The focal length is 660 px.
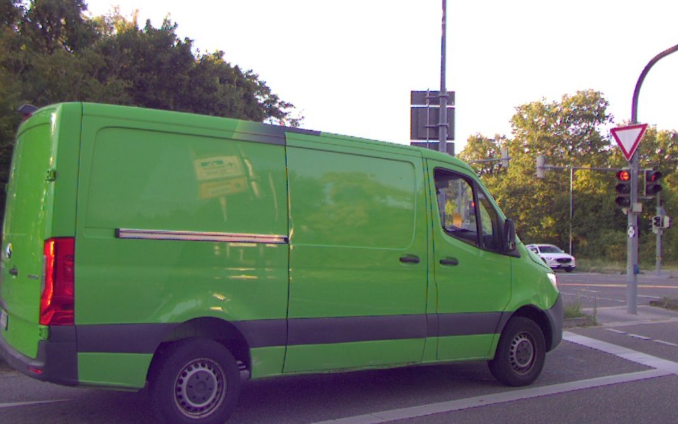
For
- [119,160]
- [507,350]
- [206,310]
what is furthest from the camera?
[507,350]

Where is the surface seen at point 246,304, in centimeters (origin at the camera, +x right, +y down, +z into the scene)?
(-73, 69, 509)

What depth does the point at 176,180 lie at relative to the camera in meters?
4.79

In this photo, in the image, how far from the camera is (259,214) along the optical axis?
5.21 meters

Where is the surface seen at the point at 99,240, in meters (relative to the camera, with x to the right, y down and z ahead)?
(-1.65, 0.19, 4.41)

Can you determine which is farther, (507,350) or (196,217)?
(507,350)

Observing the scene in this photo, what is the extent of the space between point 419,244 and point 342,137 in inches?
48.0

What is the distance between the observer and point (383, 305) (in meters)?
5.88

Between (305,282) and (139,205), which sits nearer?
(139,205)

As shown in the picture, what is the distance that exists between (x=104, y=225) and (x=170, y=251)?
0.52m

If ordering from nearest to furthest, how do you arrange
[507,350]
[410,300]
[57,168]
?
[57,168]
[410,300]
[507,350]

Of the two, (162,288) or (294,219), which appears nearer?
(162,288)

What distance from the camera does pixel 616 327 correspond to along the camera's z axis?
1156 centimetres

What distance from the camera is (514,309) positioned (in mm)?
7487

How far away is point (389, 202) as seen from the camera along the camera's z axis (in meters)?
6.02

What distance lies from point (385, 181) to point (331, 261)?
3.02 ft

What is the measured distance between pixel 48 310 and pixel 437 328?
11.5ft

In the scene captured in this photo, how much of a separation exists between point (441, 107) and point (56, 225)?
30096 millimetres

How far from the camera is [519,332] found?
281 inches

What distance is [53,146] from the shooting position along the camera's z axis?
432 centimetres

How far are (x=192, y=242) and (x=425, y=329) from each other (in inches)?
95.9

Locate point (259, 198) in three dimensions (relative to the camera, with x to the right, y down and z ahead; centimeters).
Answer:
(-64, -10, 523)

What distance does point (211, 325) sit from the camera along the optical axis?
5.13 m
